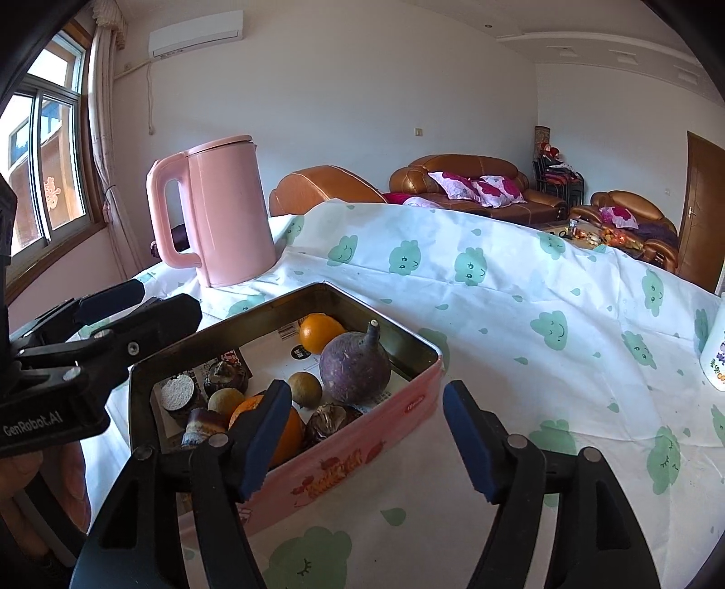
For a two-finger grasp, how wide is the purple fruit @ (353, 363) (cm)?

around 4.6 cm

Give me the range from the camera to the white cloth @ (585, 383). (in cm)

around 18.0 cm

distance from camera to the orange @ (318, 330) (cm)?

around 22.6 cm

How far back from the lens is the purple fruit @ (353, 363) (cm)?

around 17.1 cm

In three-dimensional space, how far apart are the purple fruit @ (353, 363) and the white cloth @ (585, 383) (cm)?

around 20.1 cm

